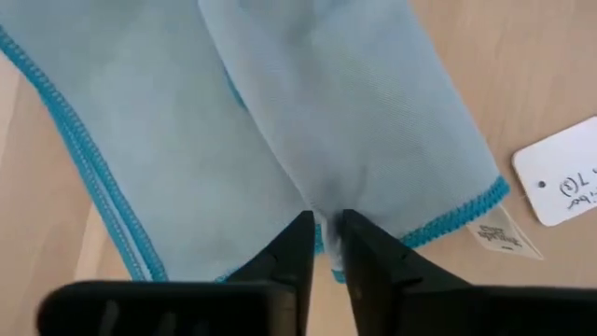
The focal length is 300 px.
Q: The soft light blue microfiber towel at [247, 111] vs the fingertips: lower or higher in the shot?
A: higher
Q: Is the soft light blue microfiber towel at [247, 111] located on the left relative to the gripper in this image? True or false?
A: true
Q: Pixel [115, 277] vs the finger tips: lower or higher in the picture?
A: lower
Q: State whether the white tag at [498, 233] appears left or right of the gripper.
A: right
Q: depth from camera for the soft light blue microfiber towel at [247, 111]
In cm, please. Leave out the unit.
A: 13.2
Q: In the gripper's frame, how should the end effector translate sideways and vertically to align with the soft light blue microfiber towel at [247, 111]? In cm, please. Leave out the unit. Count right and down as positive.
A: (-3.4, -3.5)
